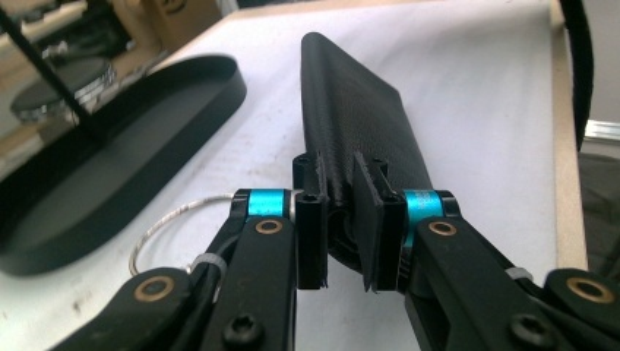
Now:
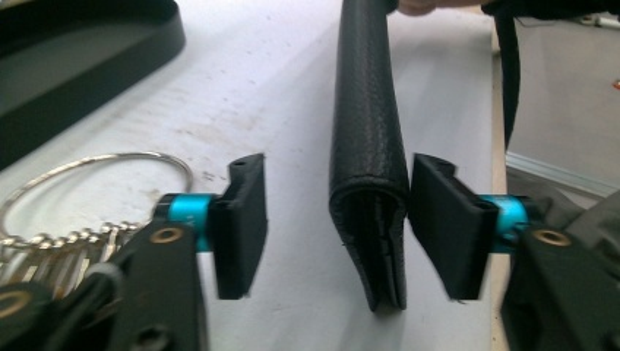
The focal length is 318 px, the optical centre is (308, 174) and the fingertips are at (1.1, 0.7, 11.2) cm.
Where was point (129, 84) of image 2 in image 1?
[207, 137]
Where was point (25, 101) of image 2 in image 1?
[143, 163]
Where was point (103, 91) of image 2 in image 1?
[188, 148]
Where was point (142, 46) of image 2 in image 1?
[215, 101]
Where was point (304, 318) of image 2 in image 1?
[368, 329]
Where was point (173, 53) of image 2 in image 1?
[238, 102]
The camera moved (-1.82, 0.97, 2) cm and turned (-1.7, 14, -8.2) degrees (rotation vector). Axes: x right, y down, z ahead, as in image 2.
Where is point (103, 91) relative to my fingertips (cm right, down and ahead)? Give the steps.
In image 1: (188, 148)
Lens distortion: small
With the camera's turn undone = (188, 148) rotated by (1.7, -14, 8.2) degrees = (94, 109)
Shift in y = 109 - 91 = 18 px
Pixels from centre = 109 - 174 = -65 px
Depth = (focal length * move down - pixels from centre * move ahead) / shift = (318 * 0.97 - (-65) * 2) / 18 = (308.46 - (-130)) / 18 = 438.46 / 18 = 24.4 cm
Right of the camera ≈ -16.0 cm
Down from the camera ≈ -6.4 cm
Offset = (right, down, depth) - fingertips = (-16.0, -6.4, 24.4) - (1.1, 0.7, 11.2) = (-17.1, -7.1, 13.2) cm
Would the fingertips close on that exact spot? no
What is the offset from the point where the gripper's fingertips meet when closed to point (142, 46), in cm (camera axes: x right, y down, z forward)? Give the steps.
In image 1: (215, 101)
Lens distortion: small, but the parallax is too slight for a reliable depth
Depth ≈ 25.5 cm
Right of the camera ≈ -13.5 cm
Down from the camera ≈ -10.4 cm
Offset = (right, down, depth) - fingertips = (-13.5, -10.4, 25.5) - (1.1, 0.7, 11.2) = (-14.6, -11.1, 14.3) cm
Would the fingertips close on that exact spot? no
